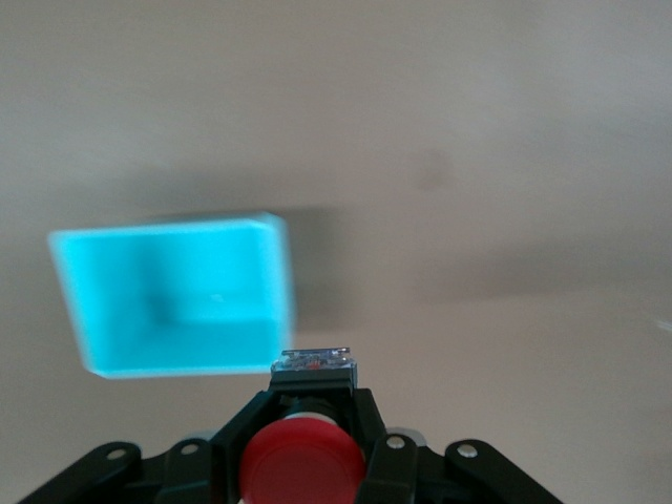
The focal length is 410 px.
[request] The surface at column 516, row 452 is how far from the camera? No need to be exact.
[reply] ~383 mm
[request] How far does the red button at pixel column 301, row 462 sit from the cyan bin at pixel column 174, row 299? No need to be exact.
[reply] ~262 mm
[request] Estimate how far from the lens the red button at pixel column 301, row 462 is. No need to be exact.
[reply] ~121 mm
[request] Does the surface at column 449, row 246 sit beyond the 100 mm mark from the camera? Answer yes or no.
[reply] Yes
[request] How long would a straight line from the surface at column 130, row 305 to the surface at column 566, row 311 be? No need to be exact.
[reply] ~365 mm
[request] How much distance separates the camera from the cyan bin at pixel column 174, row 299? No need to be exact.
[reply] ~347 mm
